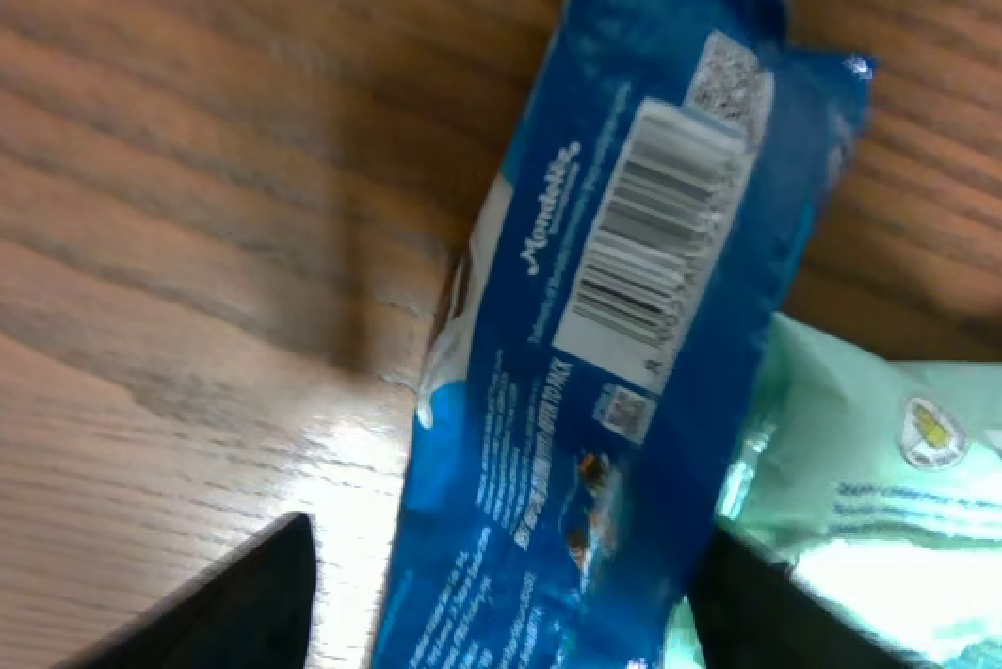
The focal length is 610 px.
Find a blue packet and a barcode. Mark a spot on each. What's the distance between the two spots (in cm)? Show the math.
Blue packet: pixel (684, 142), depth ≈ 8.2 cm
Barcode: pixel (675, 187), depth ≈ 8.3 cm
Difference across the image ≈ 0.6 cm
Depth difference = 8.3 − 8.2 = 0.1 cm
Distance = √(difference across the image² + depth difference²) = √(0.6² + 0.1²) = 0.6 cm
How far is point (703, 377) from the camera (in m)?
0.086
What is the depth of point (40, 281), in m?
0.107
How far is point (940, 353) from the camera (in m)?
0.132
